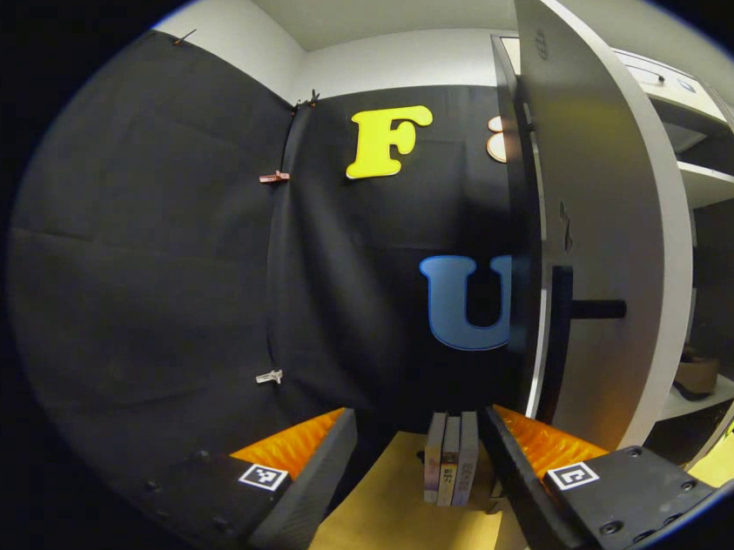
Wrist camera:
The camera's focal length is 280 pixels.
How far away from the viewer does the surface at (494, 249) sit?
Answer: approx. 77.7 cm
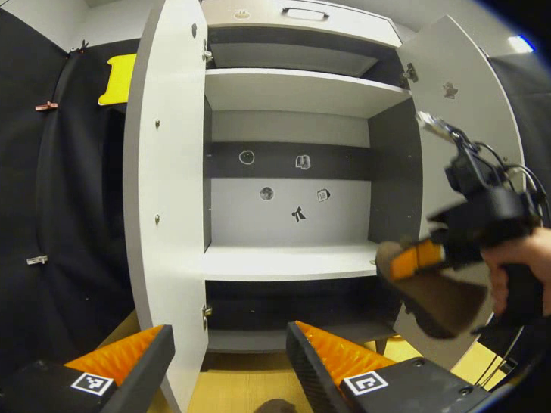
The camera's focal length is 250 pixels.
How far away from the viewer does the dark bottom shelf located at (277, 309) sit?
Answer: approx. 60.6 cm
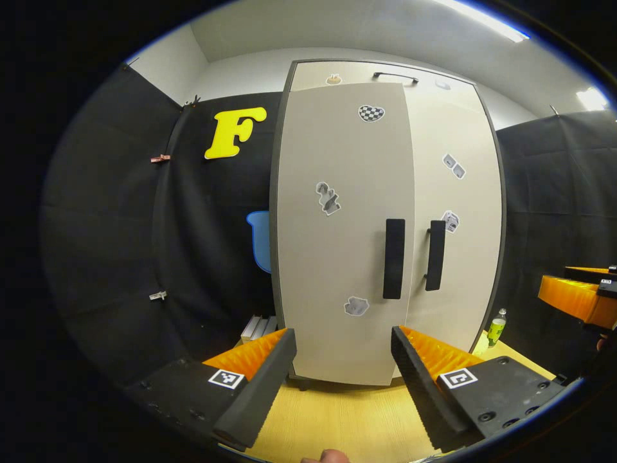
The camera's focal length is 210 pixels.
How far away from the viewer does the surface at (246, 276) sit?
Answer: approx. 98.2 cm
